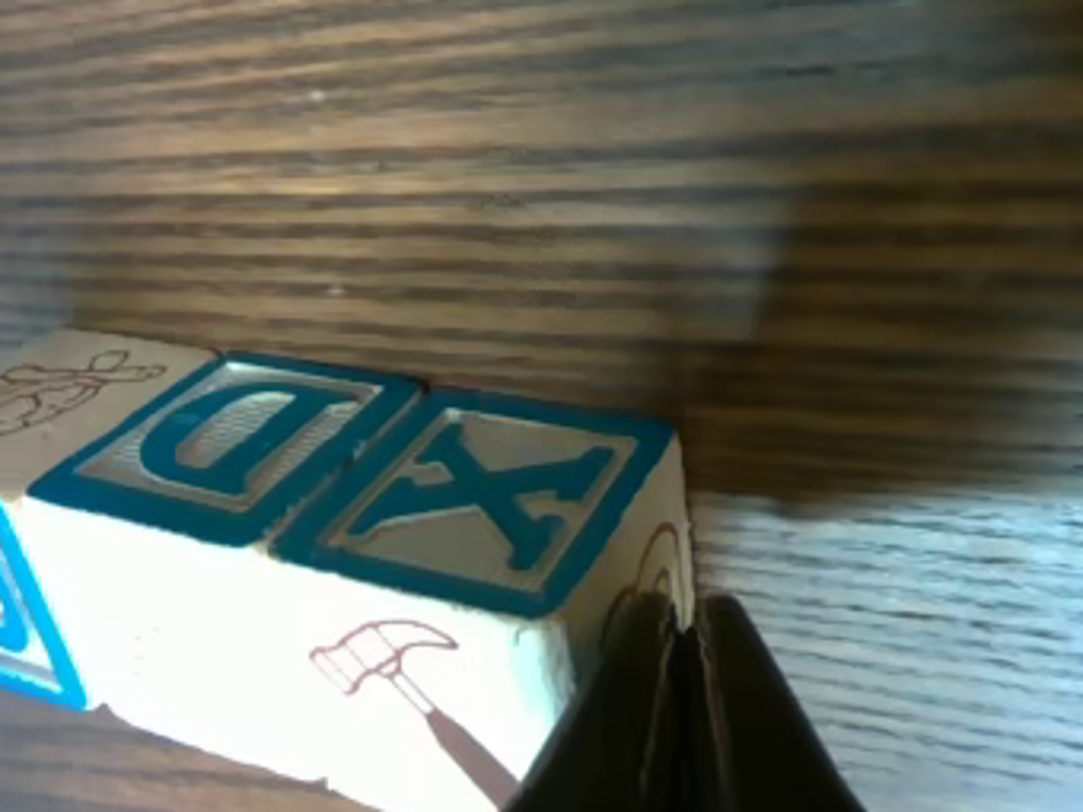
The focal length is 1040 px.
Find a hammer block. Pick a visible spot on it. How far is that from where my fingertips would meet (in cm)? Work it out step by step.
Where the fingertips would meet: at (673, 652), depth ~ 9.5 cm
Hammer block: at (313, 558), depth ~ 9.0 cm
Ahead = object depth - fingertip depth = 9.0 - 9.5 = -0.5 cm
Right of the fingertips ~ -3.2 cm
Down from the fingertips ~ -1.0 cm
Straight-line distance = sqrt(ahead**2 + right**2 + down**2) = sqrt((-0.5)**2 + (-3.2)**2 + (-1.0)**2) = 3.4 cm
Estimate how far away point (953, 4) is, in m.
0.079
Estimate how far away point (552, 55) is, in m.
0.093
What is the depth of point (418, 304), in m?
0.111
